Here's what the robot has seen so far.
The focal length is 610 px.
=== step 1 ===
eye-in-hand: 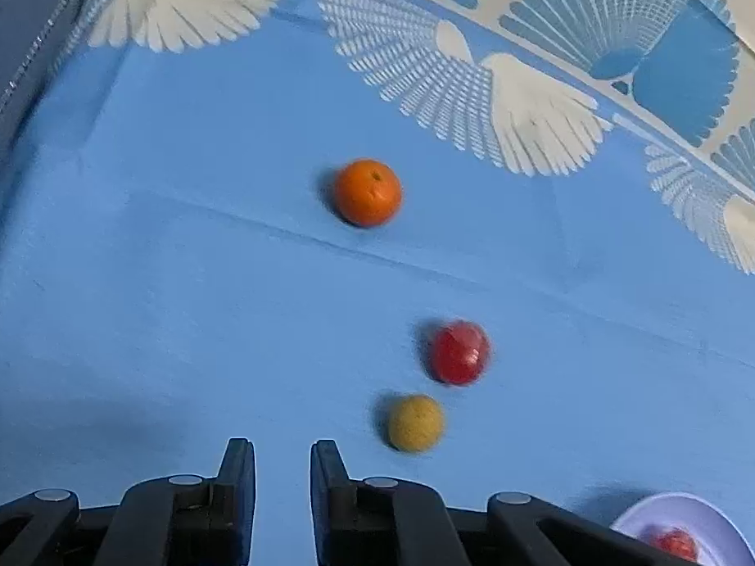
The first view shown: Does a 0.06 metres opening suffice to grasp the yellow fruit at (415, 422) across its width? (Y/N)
Y
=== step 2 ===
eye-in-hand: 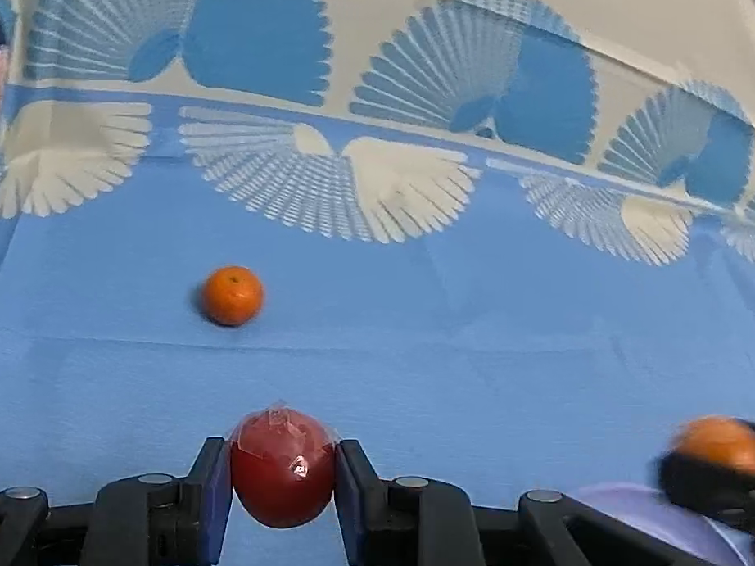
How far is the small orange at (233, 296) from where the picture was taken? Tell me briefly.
I'd estimate 0.376 metres.
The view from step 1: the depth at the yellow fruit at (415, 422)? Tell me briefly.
The camera is 0.272 metres from the yellow fruit at (415, 422).
